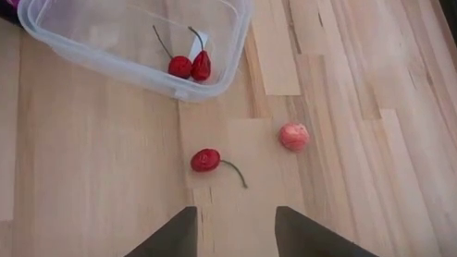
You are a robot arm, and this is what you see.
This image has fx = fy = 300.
> Is the loose cherry on the gripper's line, within 2.5 centimeters? Reply YES or NO.
NO
> Camera view: the pale pink berry left or right of the gripper?
right
> Going 20 centimeters along the direction the fingers point: short of the loose cherry still? Reply YES or NO.
NO
> How far should the end effector advance along its axis to be level with the pale pink berry (cm)? Leave out the unit.
18.6
